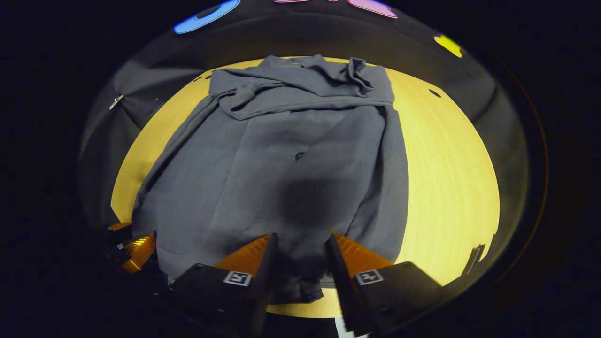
Q1. Along the viewing direction, how far away is the point at 256,267? Reply in plain English.
A1. The distance from the camera to the point at 256,267 is 77mm.

Q2. Along the viewing direction, how far away is the garment at 290,159? Reply in plain English.
A2. The camera sees the garment at 290,159 at a depth of 178mm.

